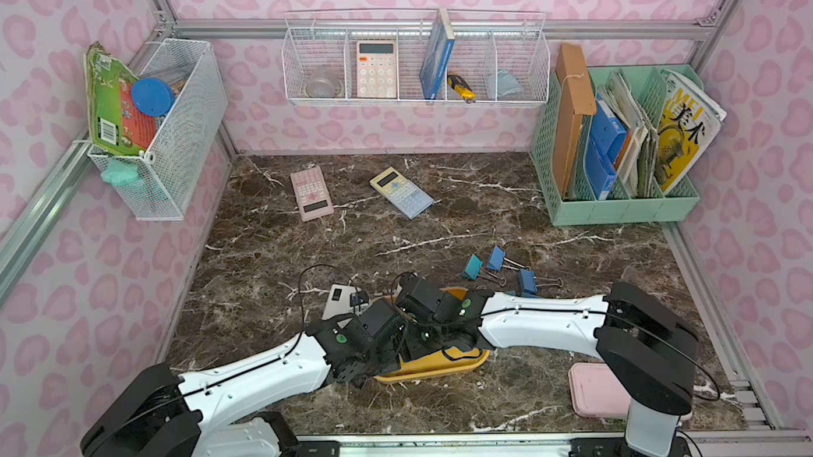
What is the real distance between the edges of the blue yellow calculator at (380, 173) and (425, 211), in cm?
16.9
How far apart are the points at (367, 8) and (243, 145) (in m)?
0.565
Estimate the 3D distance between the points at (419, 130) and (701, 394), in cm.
86.4
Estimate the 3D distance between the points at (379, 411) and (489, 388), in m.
0.211
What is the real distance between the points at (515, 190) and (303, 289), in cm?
57.9
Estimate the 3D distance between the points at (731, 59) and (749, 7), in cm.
10.9
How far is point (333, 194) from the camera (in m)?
1.137
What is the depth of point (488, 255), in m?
1.005
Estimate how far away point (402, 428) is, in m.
0.791
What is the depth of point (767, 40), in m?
0.857
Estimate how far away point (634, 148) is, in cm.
96.0
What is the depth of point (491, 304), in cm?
62.0
